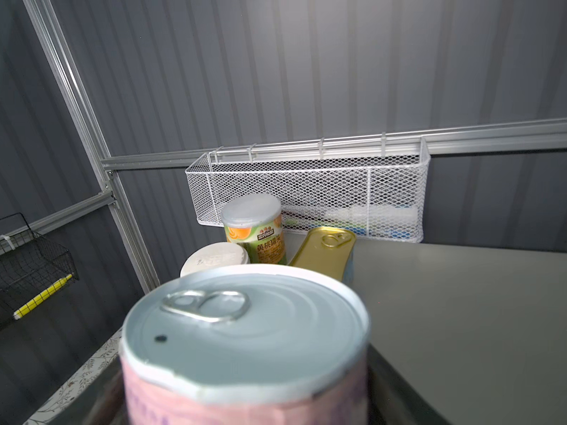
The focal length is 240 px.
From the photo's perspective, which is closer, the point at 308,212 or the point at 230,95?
the point at 308,212

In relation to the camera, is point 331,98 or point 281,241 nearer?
point 281,241

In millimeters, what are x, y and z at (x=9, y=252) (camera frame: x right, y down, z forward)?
(-639, 88, 477)

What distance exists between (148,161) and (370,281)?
0.587m

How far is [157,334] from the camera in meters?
0.065

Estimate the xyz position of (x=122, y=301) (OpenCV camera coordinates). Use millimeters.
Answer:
(-560, 290, 768)

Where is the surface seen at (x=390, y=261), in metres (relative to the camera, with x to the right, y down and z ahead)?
(0.128, 0.056, 0.316)

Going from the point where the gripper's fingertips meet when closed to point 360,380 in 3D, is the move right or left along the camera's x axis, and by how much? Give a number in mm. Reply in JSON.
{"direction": "right", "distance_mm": 34}

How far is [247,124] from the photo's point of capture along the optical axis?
48.3cm

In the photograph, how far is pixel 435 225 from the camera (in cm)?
45.6

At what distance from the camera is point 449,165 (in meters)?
0.409

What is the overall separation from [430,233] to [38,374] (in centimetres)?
97.3

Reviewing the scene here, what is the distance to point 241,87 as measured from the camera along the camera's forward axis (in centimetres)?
45.2

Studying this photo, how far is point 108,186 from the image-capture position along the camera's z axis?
682 mm

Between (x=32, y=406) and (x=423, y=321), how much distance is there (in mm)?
911

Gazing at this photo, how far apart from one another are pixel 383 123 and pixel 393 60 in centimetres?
8.3

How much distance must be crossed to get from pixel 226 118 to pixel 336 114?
223mm

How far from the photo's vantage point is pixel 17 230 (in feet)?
1.597

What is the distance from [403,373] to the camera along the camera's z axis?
0.200 metres

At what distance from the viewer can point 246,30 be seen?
40.6 centimetres

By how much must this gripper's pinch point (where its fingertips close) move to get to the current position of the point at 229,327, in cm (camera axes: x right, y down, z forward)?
(-0.3, -1.5, -2.1)

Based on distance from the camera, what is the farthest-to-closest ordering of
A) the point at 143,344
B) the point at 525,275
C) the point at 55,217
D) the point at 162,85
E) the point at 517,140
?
the point at 55,217 > the point at 162,85 > the point at 517,140 > the point at 525,275 > the point at 143,344

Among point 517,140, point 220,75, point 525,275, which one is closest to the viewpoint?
point 525,275

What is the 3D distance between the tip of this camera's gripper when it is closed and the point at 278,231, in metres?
0.194

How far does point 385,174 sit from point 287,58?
25.0 centimetres

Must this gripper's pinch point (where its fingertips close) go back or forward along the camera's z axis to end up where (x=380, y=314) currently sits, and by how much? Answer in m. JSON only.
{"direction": "forward", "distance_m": 0.154}

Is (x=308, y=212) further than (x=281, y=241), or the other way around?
(x=308, y=212)
